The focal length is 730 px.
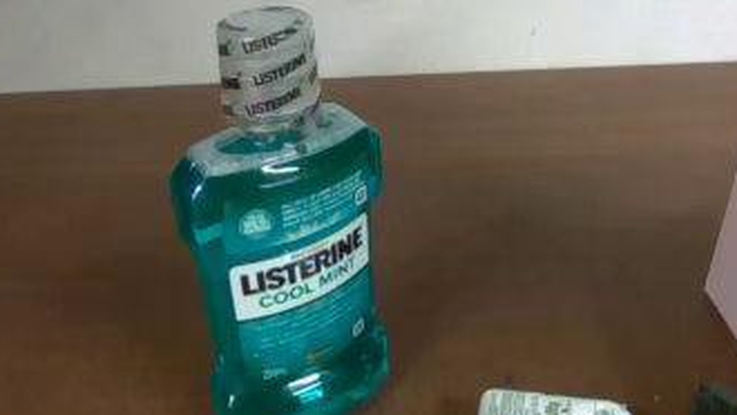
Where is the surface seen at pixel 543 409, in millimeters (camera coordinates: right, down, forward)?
(65, 75, 277)

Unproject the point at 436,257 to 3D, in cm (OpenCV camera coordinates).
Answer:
(3.7, 2.7, 40.6)

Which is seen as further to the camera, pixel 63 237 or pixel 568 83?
pixel 568 83

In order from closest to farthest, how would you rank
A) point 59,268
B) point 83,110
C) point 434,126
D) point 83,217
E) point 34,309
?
1. point 34,309
2. point 59,268
3. point 83,217
4. point 434,126
5. point 83,110

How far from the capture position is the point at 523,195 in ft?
1.499

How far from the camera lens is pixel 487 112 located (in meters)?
0.555

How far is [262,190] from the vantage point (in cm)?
23.5

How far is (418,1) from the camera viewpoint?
1.923ft

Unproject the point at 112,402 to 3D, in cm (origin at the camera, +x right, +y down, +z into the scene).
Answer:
(-11.5, 8.7, 32.3)

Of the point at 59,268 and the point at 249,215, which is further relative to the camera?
the point at 59,268

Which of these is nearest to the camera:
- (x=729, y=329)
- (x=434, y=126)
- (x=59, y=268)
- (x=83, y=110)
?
(x=729, y=329)

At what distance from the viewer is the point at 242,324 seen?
26.1 centimetres

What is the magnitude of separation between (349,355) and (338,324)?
0.019 metres

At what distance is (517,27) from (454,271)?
0.286 m

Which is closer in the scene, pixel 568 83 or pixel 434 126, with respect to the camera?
pixel 434 126

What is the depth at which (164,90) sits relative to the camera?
0.611 metres

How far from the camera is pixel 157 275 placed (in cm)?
39.9

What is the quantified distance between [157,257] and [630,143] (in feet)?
1.066

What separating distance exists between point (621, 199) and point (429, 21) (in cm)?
23.4

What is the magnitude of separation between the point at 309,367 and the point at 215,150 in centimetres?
9.6

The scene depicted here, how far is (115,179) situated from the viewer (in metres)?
0.487

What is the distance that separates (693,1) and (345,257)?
0.465 m

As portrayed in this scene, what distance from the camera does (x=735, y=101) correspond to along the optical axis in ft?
1.837
